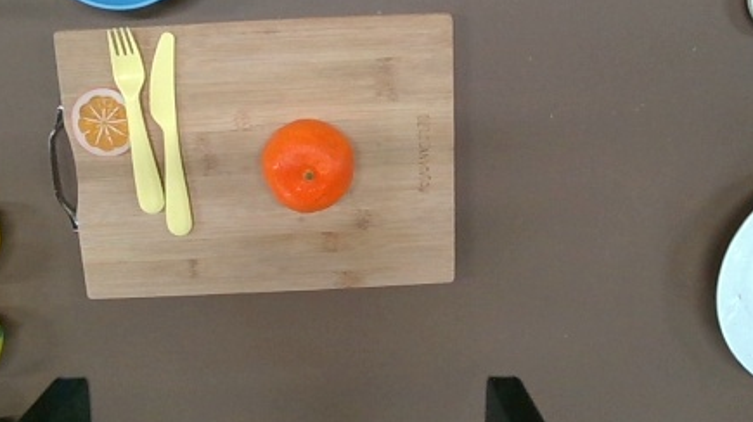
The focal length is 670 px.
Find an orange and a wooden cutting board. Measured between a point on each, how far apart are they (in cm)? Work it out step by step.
Orange: at (305, 156), depth: about 52.1 cm
Wooden cutting board: at (371, 75), depth: about 56.4 cm
Offset in the image plane: about 8.6 cm
Depth offset = 56.4 - 52.1 = 4.3 cm
Total distance = sqrt(offset in the image plane^2 + depth offset^2) = sqrt(8.6^2 + 4.3^2) = 9.6 cm
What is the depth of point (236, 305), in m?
0.612
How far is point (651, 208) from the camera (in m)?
0.604
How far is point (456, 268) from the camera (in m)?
0.610
